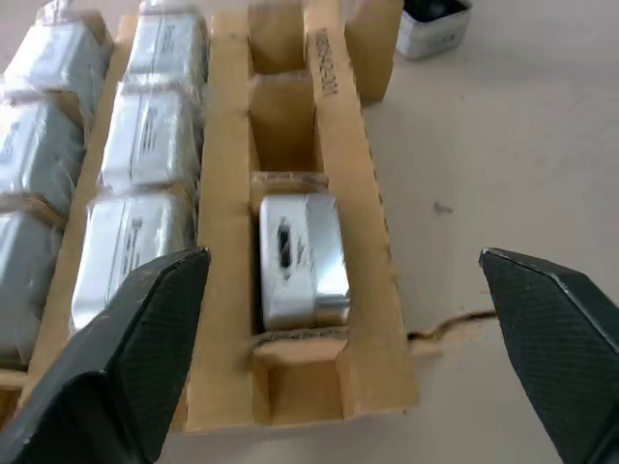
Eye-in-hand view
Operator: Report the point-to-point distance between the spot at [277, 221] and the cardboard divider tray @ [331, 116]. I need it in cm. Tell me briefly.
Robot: 5.6 centimetres
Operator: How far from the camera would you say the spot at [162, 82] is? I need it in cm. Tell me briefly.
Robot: Looks like 13.8 centimetres.
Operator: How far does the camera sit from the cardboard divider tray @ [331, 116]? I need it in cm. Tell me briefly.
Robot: Somewhere near 14.5 centimetres.
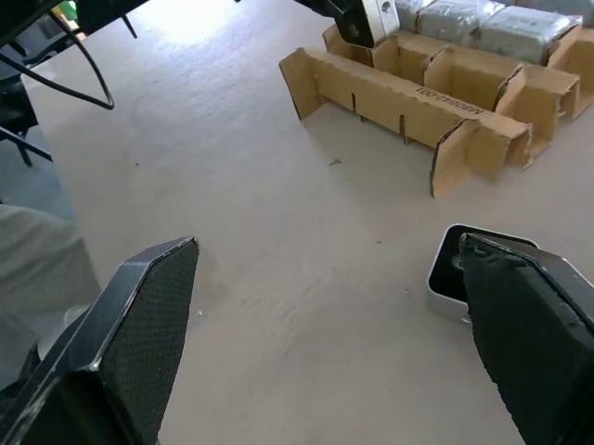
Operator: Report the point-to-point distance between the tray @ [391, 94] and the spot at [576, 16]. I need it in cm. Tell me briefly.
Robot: 11.1 centimetres
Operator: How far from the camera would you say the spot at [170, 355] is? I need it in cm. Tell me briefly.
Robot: Looks like 7.9 centimetres.
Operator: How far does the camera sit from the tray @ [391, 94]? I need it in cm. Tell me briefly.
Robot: Somewhere near 23.6 centimetres.
